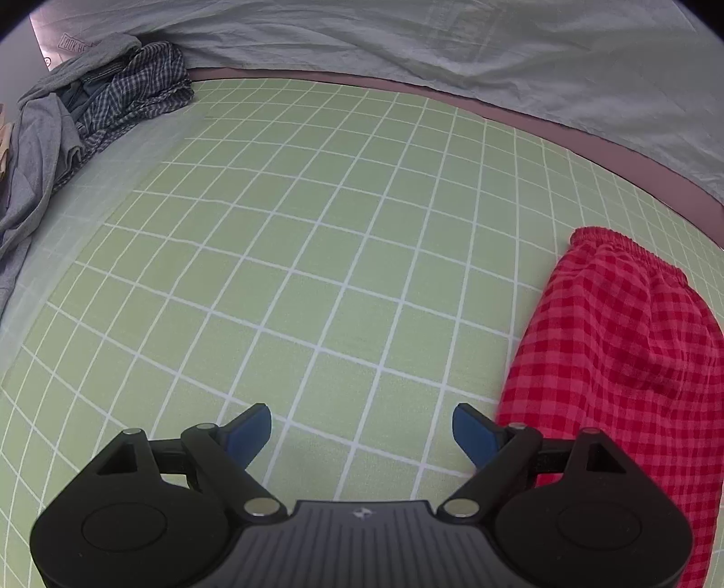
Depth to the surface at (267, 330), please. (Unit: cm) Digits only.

19.7

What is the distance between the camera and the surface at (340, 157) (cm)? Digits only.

27.8

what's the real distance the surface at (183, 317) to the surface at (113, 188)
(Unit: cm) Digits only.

21.3

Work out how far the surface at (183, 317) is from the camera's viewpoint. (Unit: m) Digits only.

0.198

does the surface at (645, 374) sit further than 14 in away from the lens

No

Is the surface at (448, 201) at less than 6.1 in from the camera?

No

